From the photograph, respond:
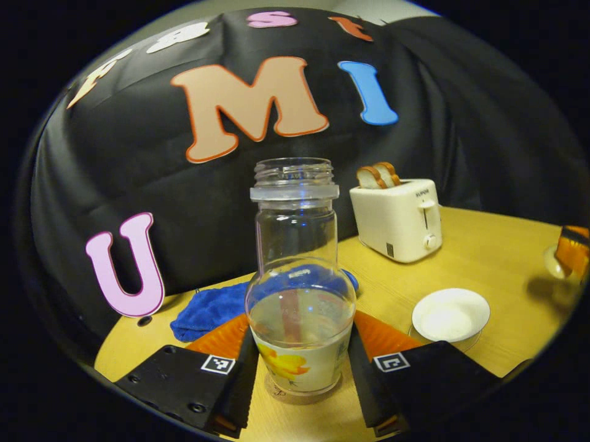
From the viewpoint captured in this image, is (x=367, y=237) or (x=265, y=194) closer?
(x=265, y=194)

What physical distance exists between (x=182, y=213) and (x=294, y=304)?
43.1 cm

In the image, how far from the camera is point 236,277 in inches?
18.93

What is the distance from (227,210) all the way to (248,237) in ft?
0.30

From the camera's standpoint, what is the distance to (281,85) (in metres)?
0.40

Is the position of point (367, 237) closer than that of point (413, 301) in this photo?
No

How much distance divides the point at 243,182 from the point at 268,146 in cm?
11.3

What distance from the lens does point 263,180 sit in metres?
0.08

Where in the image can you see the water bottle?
(297, 289)

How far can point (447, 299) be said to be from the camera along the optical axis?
0.14 meters

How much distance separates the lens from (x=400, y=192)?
286mm

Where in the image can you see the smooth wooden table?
[481, 251]

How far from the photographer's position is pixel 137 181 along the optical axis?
35.6 centimetres

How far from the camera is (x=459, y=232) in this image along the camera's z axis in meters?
0.35

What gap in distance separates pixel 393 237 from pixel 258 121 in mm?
407

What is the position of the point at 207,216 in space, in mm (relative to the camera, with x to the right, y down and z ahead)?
(-206, -13, 430)

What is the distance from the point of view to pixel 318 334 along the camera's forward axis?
2.94 inches

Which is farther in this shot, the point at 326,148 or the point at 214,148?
the point at 326,148

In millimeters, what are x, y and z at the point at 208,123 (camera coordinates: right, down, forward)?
(-201, -254, 370)
